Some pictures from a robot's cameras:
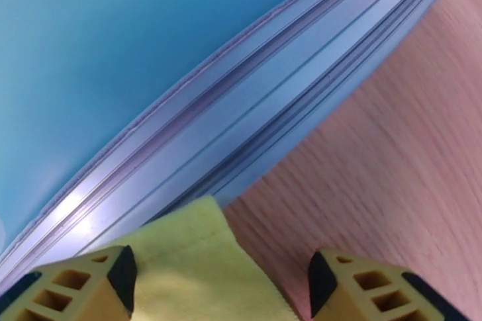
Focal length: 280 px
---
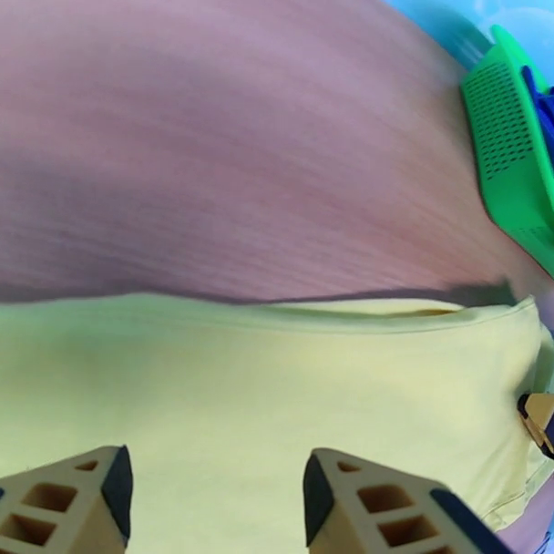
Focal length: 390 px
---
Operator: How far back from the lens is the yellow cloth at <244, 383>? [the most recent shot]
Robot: roughly 17.9 centimetres
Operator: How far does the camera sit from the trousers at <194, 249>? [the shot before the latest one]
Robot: roughly 10.2 centimetres
